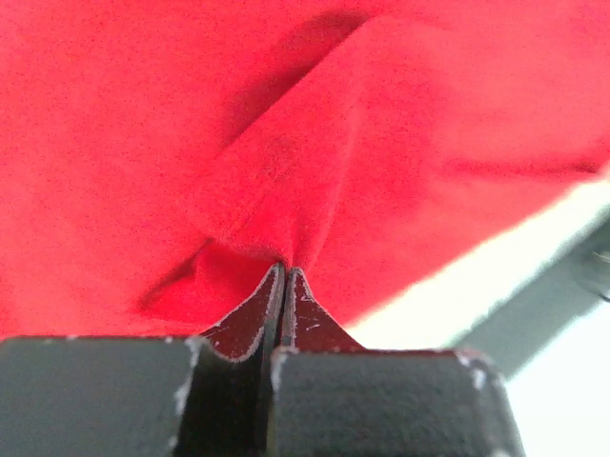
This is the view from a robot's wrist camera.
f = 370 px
Prompt: Looking down the gripper's axis, how far ahead of the tips is the fabric near <353, 142>? Measure in cm. Reply in plain English.
Response: Around 9.9 centimetres forward.

Prompt: In this picture, the fabric near <353, 142> is left of the gripper or right? Reply in plain English.
Response: Should be right.

